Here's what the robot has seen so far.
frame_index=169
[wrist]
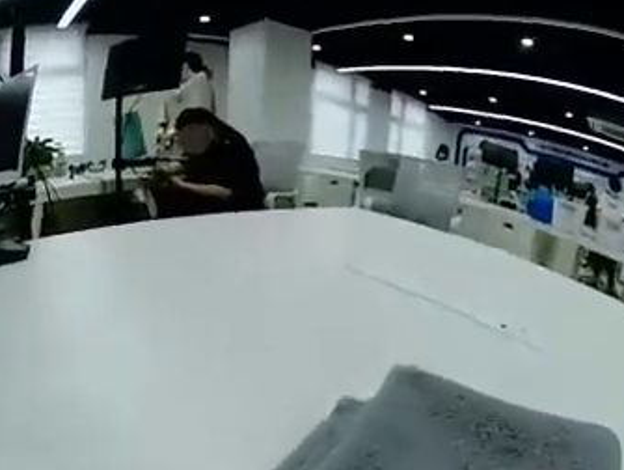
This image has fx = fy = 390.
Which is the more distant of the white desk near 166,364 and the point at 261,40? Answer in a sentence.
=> The point at 261,40, it's more distant.
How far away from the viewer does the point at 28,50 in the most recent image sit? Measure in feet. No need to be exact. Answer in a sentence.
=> It's roughly 10 ft from the lens.
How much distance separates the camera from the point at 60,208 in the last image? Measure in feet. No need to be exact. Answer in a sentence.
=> The camera is 6 ft from the point at 60,208 in the last image.
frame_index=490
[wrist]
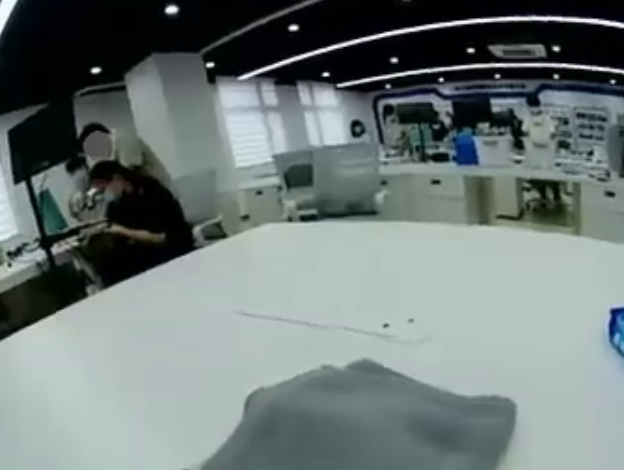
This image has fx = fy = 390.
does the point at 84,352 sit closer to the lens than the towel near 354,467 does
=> No
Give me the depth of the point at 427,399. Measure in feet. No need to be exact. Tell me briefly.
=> Approximately 1 ft.
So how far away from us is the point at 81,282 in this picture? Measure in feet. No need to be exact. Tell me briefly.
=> Roughly 7 ft from the viewpoint.
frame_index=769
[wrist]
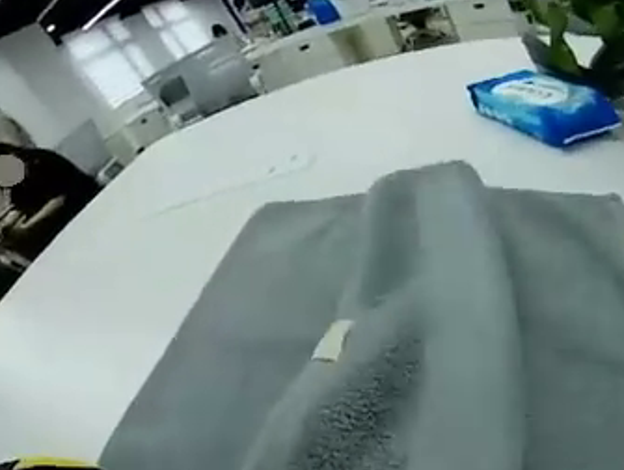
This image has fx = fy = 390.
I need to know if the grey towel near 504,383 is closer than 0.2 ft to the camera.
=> No
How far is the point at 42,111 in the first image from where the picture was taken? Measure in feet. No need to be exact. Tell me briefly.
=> About 11 ft.
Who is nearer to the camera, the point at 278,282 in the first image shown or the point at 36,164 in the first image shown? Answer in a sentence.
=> Pretty sure it's the point at 278,282 in the first image shown.
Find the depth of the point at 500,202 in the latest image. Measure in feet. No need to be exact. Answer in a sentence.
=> The point at 500,202 in the latest image sits about 1 ft away.
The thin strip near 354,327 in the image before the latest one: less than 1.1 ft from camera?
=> No
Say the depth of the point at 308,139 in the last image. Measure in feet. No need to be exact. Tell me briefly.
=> 2 ft or so.
